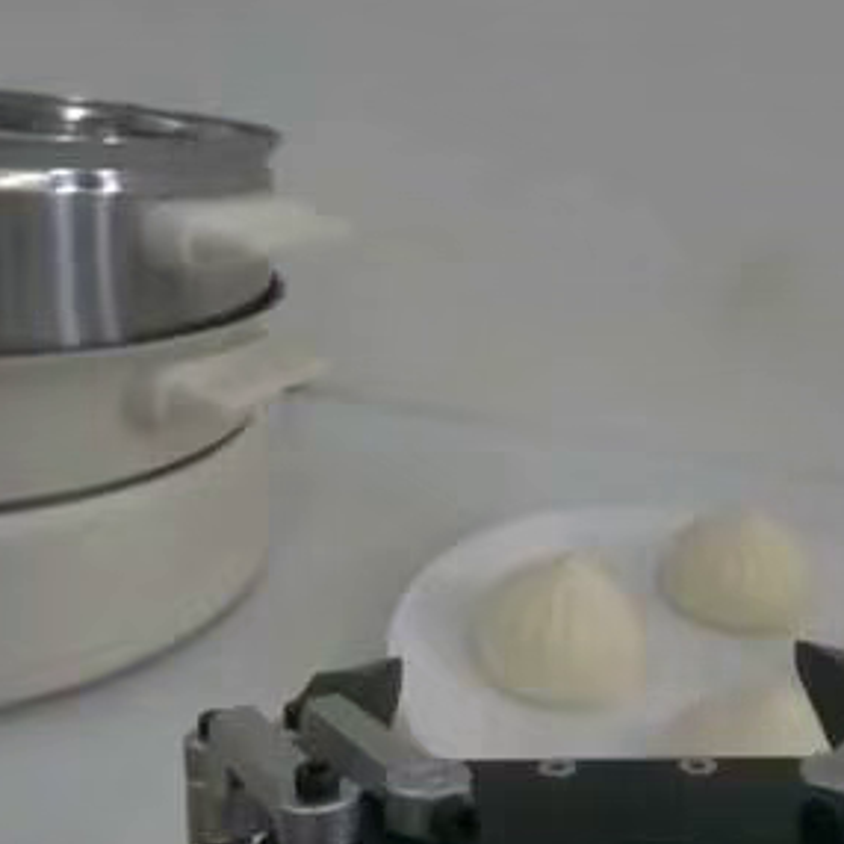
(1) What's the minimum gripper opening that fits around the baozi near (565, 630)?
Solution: 7.9 centimetres
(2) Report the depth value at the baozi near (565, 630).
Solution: 44.2 centimetres
